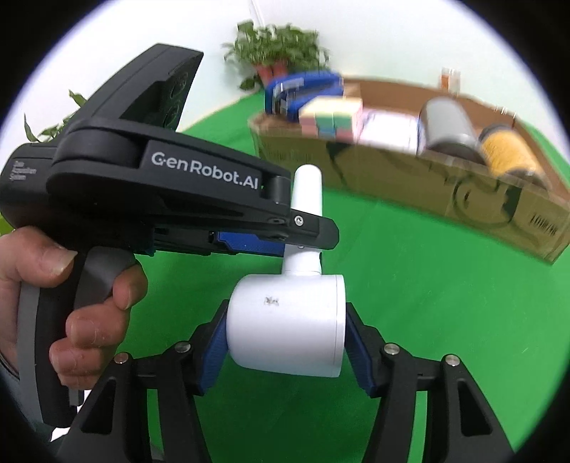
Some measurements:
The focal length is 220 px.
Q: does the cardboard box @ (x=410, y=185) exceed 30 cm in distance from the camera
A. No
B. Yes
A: A. No
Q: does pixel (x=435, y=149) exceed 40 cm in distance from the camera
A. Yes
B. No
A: B. No
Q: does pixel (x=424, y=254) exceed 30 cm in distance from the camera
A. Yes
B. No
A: B. No
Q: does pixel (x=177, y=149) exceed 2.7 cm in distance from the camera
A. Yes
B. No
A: A. Yes
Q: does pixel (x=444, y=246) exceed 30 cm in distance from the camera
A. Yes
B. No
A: B. No
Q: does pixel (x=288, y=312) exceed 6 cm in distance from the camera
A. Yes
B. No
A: A. Yes
